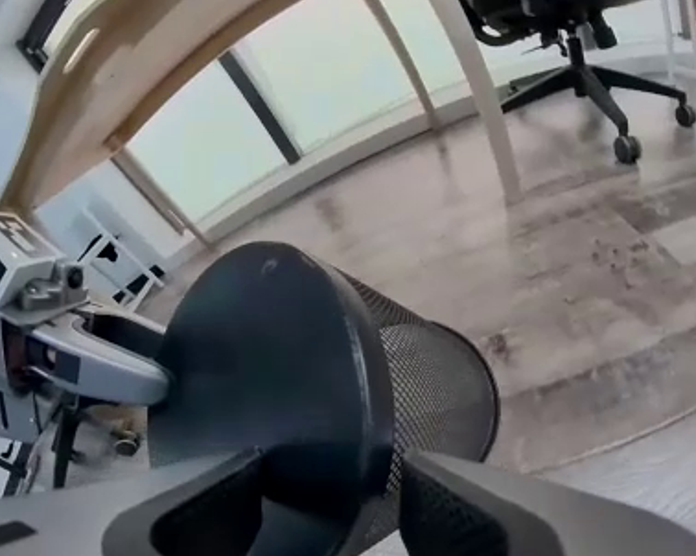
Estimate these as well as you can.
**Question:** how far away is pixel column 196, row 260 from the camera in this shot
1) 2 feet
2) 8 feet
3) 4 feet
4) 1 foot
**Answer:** 3

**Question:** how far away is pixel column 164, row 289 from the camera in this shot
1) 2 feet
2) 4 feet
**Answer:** 2

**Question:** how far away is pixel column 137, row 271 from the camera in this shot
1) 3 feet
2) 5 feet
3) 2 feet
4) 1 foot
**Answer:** 2

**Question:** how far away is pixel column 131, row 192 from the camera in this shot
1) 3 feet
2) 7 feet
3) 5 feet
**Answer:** 3

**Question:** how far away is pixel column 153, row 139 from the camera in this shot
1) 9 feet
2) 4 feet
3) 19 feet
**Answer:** 2

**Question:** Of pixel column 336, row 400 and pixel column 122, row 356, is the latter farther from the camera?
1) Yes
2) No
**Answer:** 1

